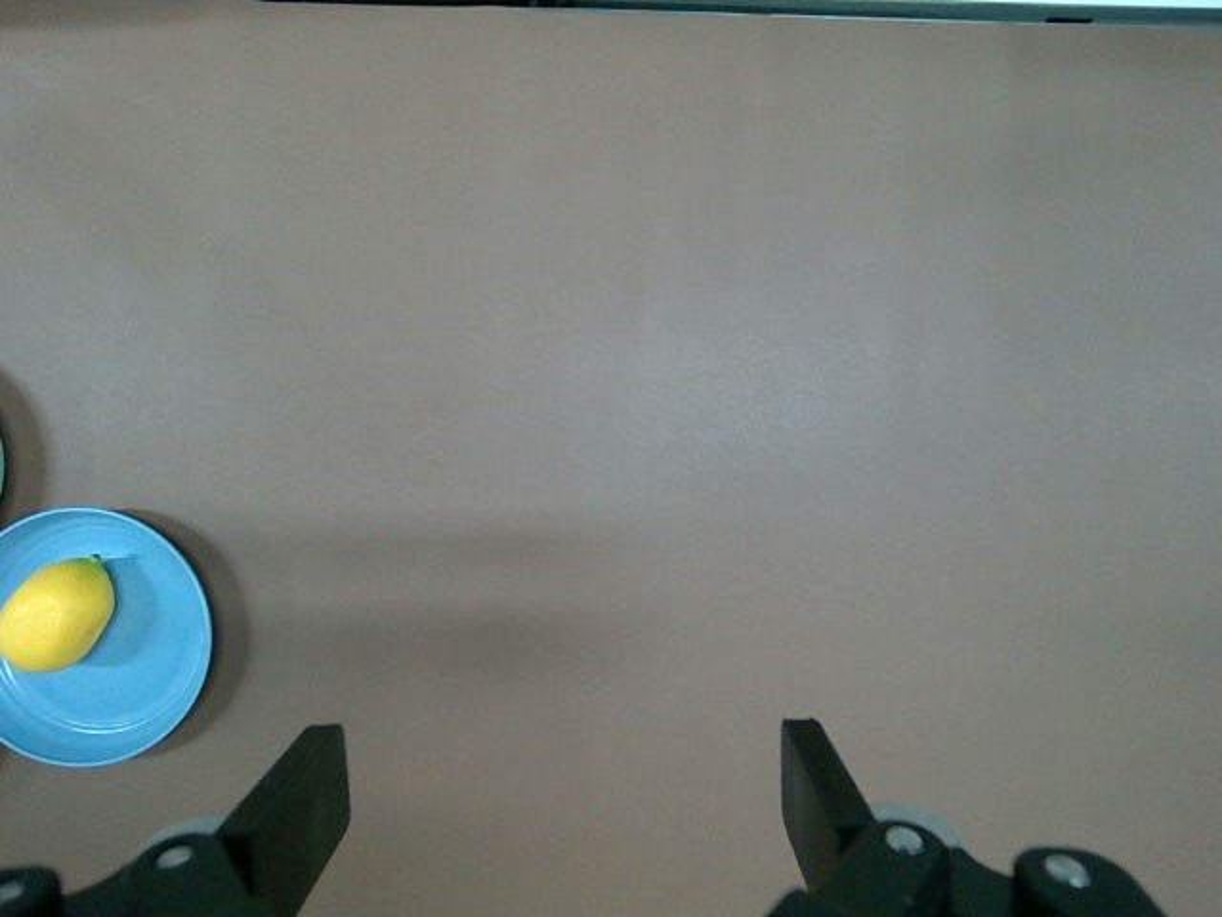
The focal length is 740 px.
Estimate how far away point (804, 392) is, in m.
0.574
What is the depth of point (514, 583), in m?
0.576
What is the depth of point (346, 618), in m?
0.576
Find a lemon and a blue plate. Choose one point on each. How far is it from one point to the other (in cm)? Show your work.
Lemon: at (58, 612), depth ≈ 52.3 cm
Blue plate: at (100, 711), depth ≈ 56.7 cm
Difference across the image ≈ 8.6 cm
Depth difference = 56.7 - 52.3 = 4.4 cm
Distance = √(difference across the image² + depth difference²) = √(8.6² + 4.4²) = 9.7 cm
